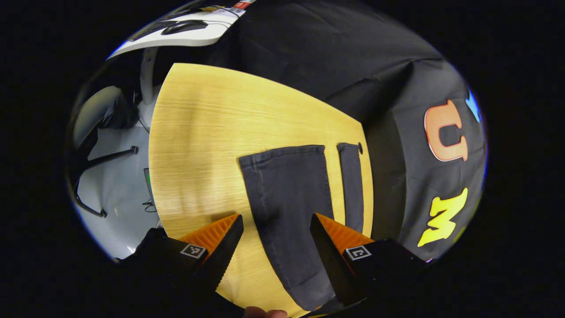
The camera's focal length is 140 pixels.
Which sits closer to the camera, the spot at column 328, row 107 or the wooden table at column 212, row 132, in this frame?
A: the spot at column 328, row 107 B: the wooden table at column 212, row 132
B
Which sits closer to the camera, the spot at column 220, row 152 or the spot at column 278, row 162, in this frame?
A: the spot at column 278, row 162 B: the spot at column 220, row 152
B
Tell me the distance from the camera to the spot at column 197, row 75.
A: 0.127 m B: 0.069 m
A
The spot at column 203, row 153 closer than the spot at column 224, row 90?
A: No B: Yes
B
Depth of the spot at column 204, row 92 from the viewer?
A: 0.271 m B: 0.067 m C: 0.033 m D: 0.135 m
D
How far is the spot at column 203, row 153 to the spot at column 328, row 107?
A: 0.227 m B: 0.358 m
B
For the log: distance between the wooden table at column 212, row 132 and the spot at column 197, row 75?
A: 0.046 m B: 0.099 m
B
